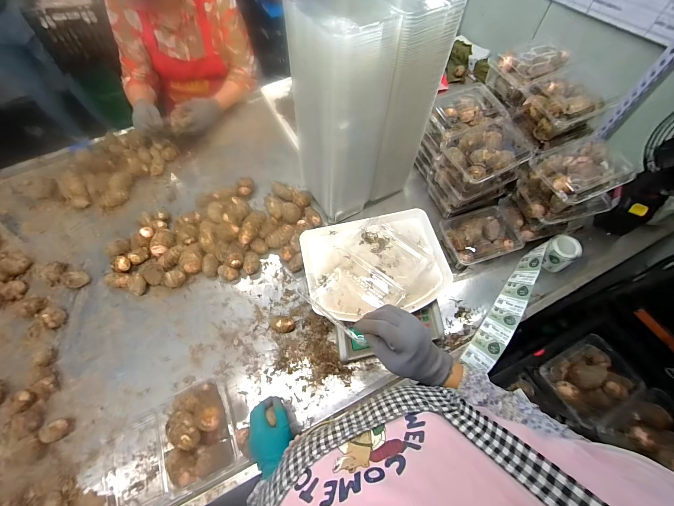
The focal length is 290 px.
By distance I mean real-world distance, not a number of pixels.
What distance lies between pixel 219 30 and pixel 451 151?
89.8cm

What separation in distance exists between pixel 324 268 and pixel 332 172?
0.720 feet

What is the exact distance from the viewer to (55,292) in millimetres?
771

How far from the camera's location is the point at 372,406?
33.8 cm

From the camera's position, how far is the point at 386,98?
0.56 metres

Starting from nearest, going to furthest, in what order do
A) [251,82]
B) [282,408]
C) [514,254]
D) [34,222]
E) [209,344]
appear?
[282,408] < [209,344] < [514,254] < [34,222] < [251,82]

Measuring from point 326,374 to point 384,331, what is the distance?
30.1cm

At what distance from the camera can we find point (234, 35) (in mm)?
1003

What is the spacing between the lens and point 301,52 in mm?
516

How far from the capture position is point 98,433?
61.3 cm

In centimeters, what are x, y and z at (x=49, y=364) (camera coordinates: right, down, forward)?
(-67.0, 26.1, 67.2)

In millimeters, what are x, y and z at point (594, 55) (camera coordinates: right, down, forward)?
(727, -558, 815)

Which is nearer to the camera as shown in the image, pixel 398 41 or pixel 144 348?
pixel 398 41

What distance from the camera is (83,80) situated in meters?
1.93

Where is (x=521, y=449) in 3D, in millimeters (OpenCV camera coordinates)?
(147, 157, 230)

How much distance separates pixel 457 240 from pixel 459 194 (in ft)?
0.38

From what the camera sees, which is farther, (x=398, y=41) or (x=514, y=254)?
(x=514, y=254)

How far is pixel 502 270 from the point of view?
759 mm

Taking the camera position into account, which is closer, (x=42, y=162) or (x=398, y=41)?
(x=398, y=41)

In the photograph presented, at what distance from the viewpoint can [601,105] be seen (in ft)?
2.00

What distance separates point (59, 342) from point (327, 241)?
70.2 centimetres

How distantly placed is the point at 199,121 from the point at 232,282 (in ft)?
1.94

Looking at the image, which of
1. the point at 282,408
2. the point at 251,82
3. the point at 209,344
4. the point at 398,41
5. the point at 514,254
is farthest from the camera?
the point at 251,82
